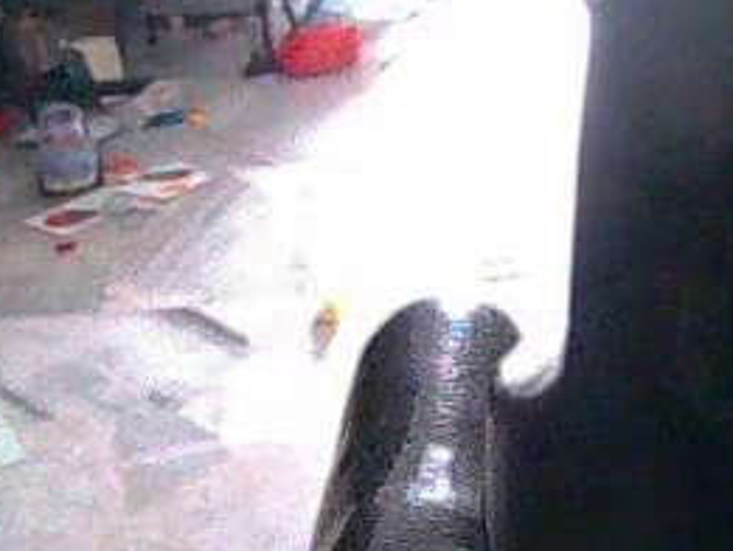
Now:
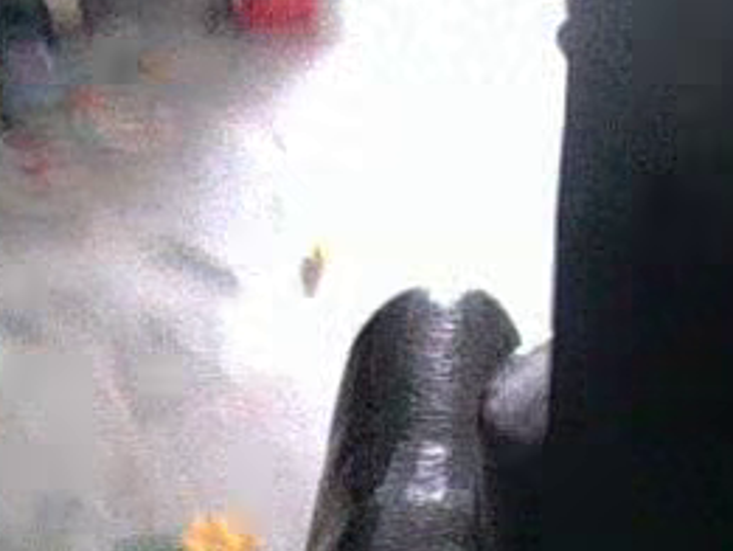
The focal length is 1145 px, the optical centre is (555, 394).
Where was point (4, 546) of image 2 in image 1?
out of view
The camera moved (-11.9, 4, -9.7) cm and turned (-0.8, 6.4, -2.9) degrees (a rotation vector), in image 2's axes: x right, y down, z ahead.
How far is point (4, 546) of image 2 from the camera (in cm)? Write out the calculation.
In image 1: out of view, so can't triangulate
Estimated depth ~ 101.0 cm
